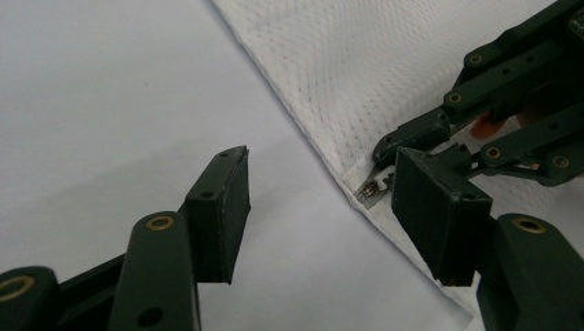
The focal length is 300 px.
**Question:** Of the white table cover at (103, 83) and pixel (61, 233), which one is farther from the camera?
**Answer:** Farther: the white table cover at (103, 83)

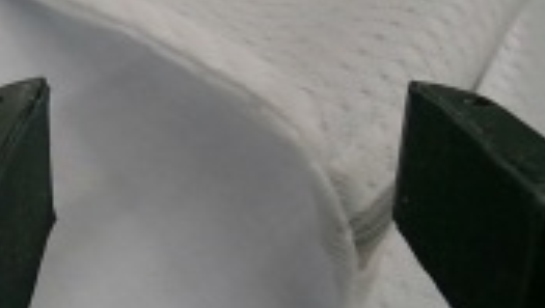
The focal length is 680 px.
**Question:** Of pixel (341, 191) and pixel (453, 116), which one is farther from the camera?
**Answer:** Farther: pixel (341, 191)

